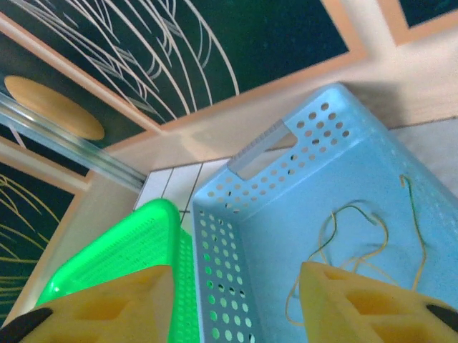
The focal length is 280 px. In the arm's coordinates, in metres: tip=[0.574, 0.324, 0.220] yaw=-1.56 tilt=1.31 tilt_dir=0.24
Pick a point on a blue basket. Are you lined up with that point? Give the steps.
Blue basket: at (236, 275)
Going straight down, the gripper lands: below the picture
Gap right in the picture ≈ -0.134 m
Gap up in the picture ≈ 0.093 m
Picture right, in the arm's axes = (cos(yaw), sin(yaw)) = (cos(-1.56), sin(-1.56)) = (0.011, -1.000)
Picture up, in the arm's axes = (-sin(yaw), cos(yaw)) = (1.000, 0.011)
Move = gap right × picture right + gap up × picture up = -0.134 × (0.011, -1.000) + 0.093 × (1.000, 0.011) = (0.092, 0.135) m
Goal = tip + move = (0.574, 0.324) + (0.092, 0.135) = (0.666, 0.459) m
Distance to move = √(0.092² + 0.135²) = 0.163 m
Lined up (within 0.02 m)? 0.163 ≥ 0.02, so no
